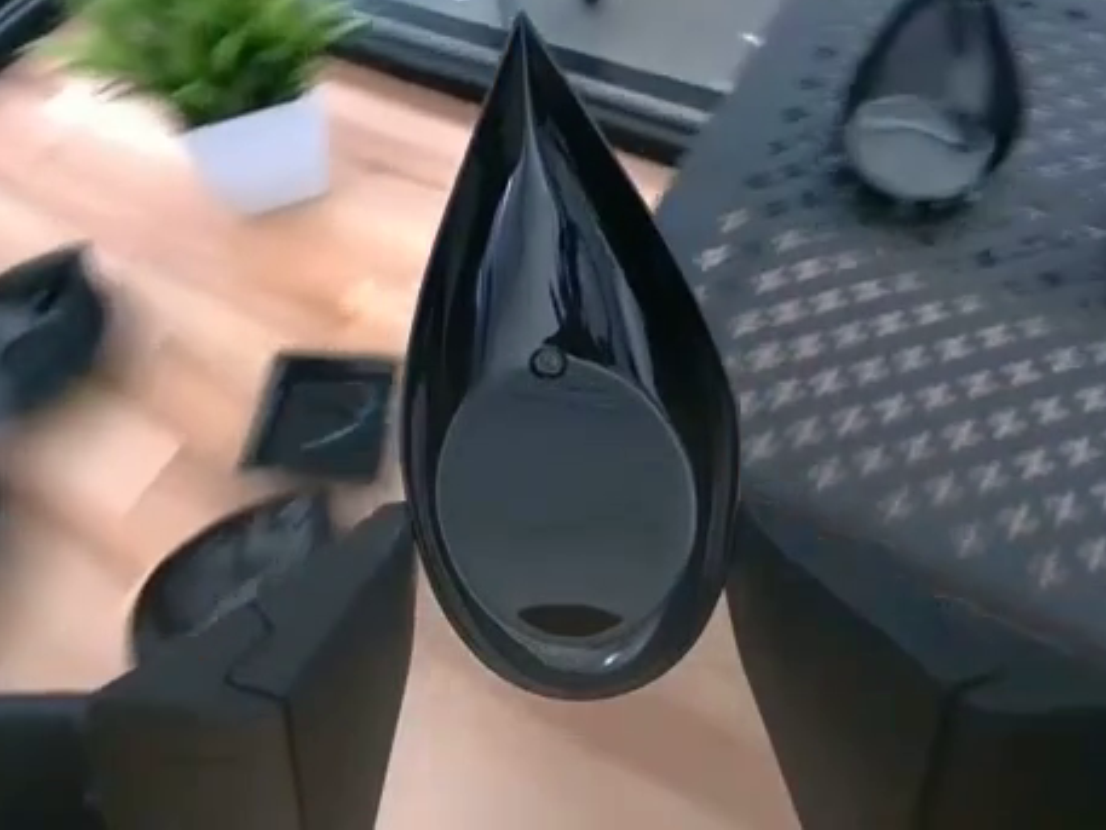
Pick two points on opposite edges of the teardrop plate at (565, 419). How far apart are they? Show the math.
Physical span ≈ 3.9 cm
Edges: (410, 358), (717, 358)
Apparent span = 717 − 410 = 307 px
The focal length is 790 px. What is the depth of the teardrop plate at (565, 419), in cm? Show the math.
Distance = focal length × physical span / apparent span = 790 × 3.9 / 307 = 10.0 cm
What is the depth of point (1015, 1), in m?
0.26
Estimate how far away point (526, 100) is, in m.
0.10
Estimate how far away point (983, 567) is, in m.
0.17
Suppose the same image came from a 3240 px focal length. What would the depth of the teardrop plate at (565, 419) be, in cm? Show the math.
Distance = focal length × physical span / apparent span = 3240 × 3.9 / 307 = 41.2 cm
